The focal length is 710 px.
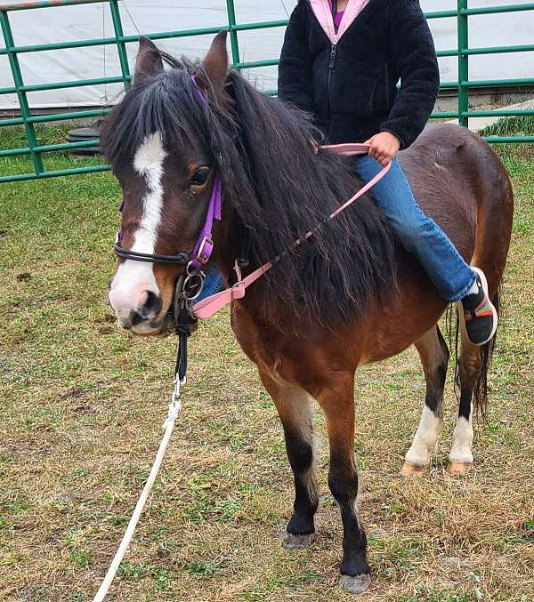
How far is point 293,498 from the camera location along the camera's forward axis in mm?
3150

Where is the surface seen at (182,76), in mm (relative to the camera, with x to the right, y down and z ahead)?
(-234, -625, 1958)

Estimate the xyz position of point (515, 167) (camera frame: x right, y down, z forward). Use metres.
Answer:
(2.68, -1.44, 7.61)

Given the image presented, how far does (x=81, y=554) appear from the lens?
2.89 meters

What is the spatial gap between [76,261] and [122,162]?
4.73 metres

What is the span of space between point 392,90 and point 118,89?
27.6 ft

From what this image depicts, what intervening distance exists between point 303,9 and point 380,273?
1.07m

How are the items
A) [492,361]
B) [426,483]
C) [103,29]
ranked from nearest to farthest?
[426,483] < [492,361] < [103,29]

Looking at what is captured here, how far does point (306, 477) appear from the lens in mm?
2879

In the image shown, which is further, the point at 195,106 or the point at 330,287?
the point at 330,287

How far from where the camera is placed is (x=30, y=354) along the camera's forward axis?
4.84 m

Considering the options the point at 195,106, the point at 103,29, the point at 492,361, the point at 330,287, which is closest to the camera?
the point at 195,106

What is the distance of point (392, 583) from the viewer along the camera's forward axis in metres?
2.63

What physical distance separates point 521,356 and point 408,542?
71.4 inches

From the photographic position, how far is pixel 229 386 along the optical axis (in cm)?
421

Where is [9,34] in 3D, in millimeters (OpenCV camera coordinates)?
(-2777, -2877, 7598)

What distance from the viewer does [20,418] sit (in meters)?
4.02

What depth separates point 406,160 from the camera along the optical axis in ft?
10.2

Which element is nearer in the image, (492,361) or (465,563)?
(465,563)

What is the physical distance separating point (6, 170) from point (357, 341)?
742 cm

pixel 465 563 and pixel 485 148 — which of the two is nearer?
pixel 465 563

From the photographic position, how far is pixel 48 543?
299cm

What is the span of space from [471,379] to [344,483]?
46.5 inches
